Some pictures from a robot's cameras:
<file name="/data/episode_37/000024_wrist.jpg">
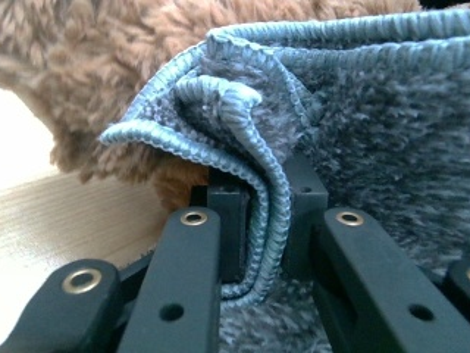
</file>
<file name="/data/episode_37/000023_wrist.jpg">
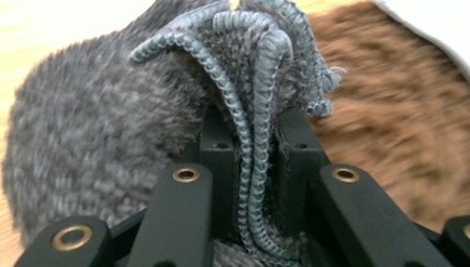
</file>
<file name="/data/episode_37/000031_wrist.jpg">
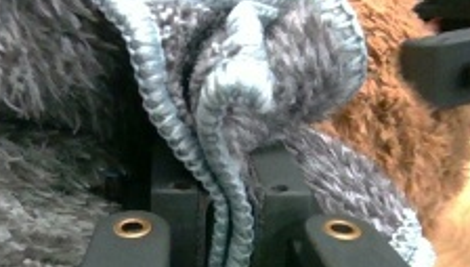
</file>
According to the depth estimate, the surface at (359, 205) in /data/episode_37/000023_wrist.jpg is 66 millimeters from the camera.
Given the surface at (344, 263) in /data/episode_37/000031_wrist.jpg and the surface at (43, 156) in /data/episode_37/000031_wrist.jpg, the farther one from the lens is the surface at (43, 156) in /data/episode_37/000031_wrist.jpg.
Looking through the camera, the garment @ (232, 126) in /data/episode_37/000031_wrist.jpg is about 88 millimeters away.
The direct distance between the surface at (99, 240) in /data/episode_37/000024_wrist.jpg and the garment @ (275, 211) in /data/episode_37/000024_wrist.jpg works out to 97 millimeters.
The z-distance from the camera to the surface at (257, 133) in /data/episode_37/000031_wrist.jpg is 96 millimeters.
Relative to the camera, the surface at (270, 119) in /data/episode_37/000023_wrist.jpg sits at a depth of 91 millimeters.
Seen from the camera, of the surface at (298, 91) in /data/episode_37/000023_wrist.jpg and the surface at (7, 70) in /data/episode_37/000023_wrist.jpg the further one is the surface at (7, 70) in /data/episode_37/000023_wrist.jpg.
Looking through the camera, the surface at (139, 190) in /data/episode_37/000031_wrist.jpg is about 99 millimeters away.
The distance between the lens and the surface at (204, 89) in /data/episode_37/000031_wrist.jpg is 82 millimeters.
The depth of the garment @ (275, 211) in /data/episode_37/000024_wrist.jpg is 87 millimeters.
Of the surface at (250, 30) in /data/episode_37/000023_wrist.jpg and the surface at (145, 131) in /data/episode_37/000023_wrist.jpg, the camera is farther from the surface at (145, 131) in /data/episode_37/000023_wrist.jpg.
